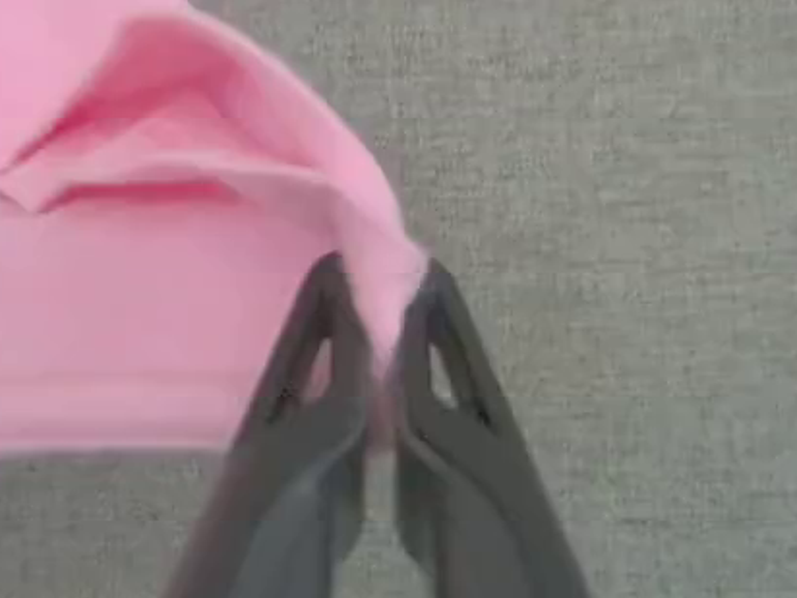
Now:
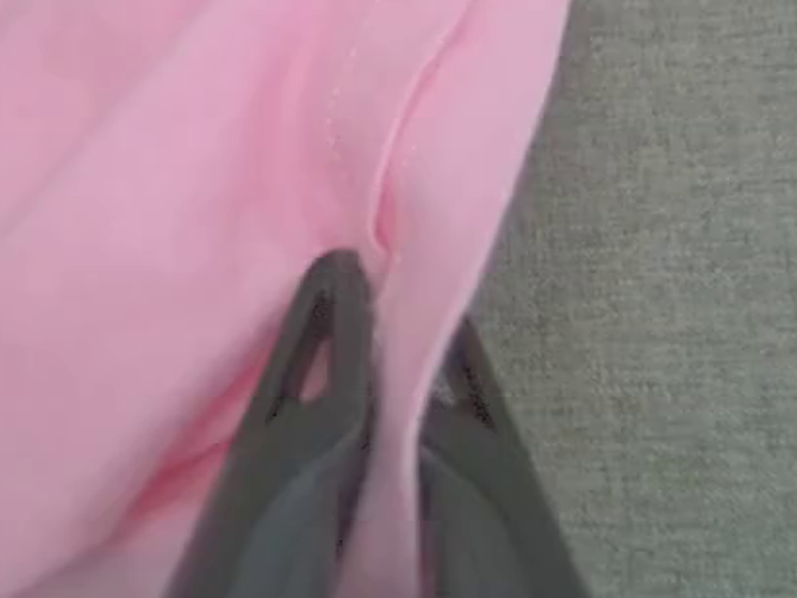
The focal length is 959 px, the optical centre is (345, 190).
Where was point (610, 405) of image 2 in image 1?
[391, 49]
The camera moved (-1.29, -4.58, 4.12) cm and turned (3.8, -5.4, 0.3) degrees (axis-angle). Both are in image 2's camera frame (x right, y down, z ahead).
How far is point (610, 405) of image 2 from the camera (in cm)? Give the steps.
Match in image 1: (391, 49)
Lens distortion: small
With the camera's turn undone = (391, 49) rotated by (-3.8, 5.4, -0.3) degrees = (481, 112)
Disparity in y = 112 - 405 = -293 px
Pixels from centre = 112 - 190 = -78 px
Depth = (focal length * move down - pixels from centre * move ahead) / disparity = (959 * (-4.58) - (-78) * 4.12) / (-293) = (-4392.22 - (-321.36)) / (-293) = -4070.86 / (-293) = 13.9 cm
